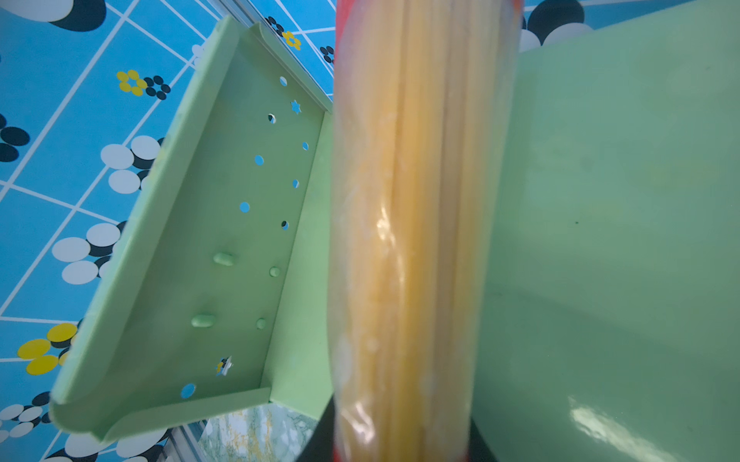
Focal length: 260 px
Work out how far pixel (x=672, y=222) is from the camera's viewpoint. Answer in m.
0.095 m

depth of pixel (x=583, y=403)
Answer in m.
0.091 m

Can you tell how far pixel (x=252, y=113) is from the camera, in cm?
15.7 cm

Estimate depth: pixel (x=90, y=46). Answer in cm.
35.1 cm

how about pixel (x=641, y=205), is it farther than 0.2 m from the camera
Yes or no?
no

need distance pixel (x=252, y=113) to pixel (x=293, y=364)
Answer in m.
0.142 m

